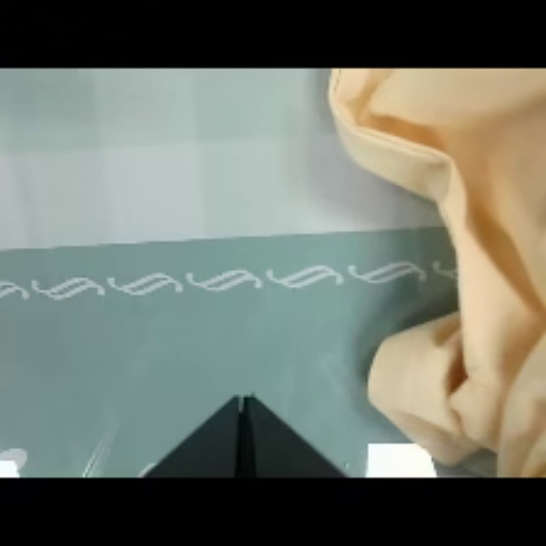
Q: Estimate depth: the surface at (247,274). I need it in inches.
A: ~9.7 in.
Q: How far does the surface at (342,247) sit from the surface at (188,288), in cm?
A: ~7.0 cm.
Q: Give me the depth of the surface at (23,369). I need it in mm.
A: ~271 mm.
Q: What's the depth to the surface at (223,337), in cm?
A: ~26.0 cm.
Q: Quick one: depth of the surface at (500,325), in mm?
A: ~223 mm.
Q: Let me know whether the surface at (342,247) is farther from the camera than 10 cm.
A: Yes.
